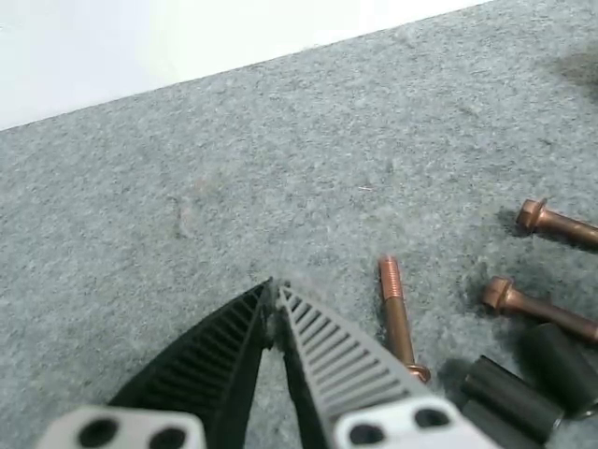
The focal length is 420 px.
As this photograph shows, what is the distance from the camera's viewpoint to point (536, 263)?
212mm

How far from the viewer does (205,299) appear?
0.24 m

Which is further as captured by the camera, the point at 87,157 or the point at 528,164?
the point at 87,157

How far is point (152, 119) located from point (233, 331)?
13.22 inches

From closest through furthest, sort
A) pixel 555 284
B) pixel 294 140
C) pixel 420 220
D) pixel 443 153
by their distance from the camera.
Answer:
pixel 555 284
pixel 420 220
pixel 443 153
pixel 294 140

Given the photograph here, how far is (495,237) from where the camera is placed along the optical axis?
22.7cm

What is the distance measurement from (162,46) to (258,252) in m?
0.27

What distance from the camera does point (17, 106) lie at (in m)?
0.44

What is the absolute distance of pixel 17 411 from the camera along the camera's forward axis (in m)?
0.22

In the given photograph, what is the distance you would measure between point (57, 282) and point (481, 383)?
0.26 m

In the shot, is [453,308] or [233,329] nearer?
[233,329]

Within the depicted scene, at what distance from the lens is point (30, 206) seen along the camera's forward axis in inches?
13.48

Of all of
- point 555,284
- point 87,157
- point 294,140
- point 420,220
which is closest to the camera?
point 555,284

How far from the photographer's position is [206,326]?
0.356ft

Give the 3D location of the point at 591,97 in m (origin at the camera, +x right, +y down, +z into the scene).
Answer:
(0.199, -0.086, 0.285)

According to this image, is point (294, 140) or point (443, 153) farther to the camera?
point (294, 140)

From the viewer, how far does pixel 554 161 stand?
254 millimetres

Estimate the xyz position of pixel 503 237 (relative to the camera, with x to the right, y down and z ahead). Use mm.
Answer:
(109, 7, 226)

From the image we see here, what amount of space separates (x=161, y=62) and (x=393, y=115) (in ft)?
0.80

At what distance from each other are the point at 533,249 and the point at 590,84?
0.522 ft

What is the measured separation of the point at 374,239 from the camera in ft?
0.80

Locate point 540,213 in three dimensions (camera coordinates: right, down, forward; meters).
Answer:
(0.124, -0.006, 0.216)
